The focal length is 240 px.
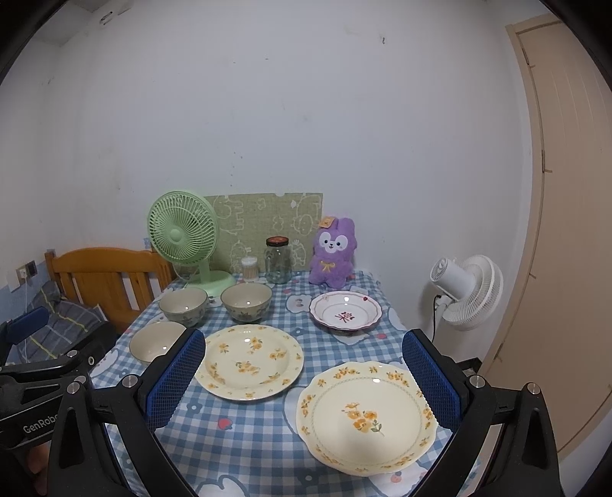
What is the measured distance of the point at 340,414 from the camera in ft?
0.998

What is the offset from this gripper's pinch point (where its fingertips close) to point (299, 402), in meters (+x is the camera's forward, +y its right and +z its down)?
(0.170, -0.007, 0.167)

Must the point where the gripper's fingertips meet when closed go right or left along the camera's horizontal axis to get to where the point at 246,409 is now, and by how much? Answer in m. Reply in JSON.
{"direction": "left", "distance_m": 0.093}

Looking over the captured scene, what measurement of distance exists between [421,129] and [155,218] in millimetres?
898

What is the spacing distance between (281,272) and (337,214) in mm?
266

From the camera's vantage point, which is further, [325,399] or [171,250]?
[171,250]

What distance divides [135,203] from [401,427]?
3.323 feet

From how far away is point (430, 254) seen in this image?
32.94 inches

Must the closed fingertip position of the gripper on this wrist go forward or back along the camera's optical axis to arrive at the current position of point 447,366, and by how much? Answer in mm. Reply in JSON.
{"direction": "back", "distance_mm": 55}

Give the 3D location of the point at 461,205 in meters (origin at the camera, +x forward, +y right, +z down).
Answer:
(0.769, 0.627, -0.228)

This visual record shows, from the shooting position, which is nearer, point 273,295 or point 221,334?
point 221,334

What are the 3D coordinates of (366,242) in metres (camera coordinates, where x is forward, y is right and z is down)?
(0.811, 0.221, -0.069)

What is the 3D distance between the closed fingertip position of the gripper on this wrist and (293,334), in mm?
401

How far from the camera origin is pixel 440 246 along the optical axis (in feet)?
2.711

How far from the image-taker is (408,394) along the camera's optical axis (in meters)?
0.316

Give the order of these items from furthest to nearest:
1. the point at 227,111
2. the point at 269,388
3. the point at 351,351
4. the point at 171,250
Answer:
the point at 227,111 > the point at 171,250 > the point at 351,351 > the point at 269,388

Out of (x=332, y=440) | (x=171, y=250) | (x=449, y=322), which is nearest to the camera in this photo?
(x=332, y=440)

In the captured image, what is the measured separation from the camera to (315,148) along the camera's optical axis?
2.269ft

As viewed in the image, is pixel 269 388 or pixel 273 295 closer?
pixel 269 388

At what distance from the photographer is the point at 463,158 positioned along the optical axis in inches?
27.58

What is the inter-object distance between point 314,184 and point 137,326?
68.0 cm

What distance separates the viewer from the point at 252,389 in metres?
0.321

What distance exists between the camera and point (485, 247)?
0.835m

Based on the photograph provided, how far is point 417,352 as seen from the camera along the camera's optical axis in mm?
92

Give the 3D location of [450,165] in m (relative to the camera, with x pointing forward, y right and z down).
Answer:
(0.712, 0.556, -0.369)

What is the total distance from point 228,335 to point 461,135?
102.5 cm

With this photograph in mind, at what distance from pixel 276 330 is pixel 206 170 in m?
0.567
